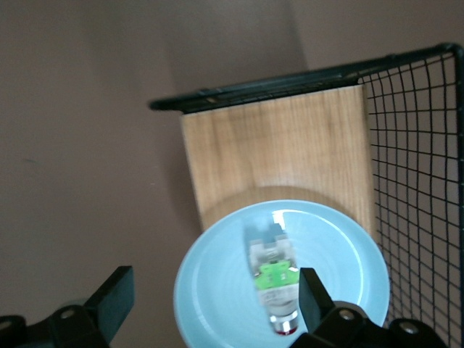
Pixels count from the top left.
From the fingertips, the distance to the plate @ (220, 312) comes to 11.2 centimeters.
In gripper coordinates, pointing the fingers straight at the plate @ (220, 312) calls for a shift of 0.3 centimeters to the left and 7.0 centimeters down.
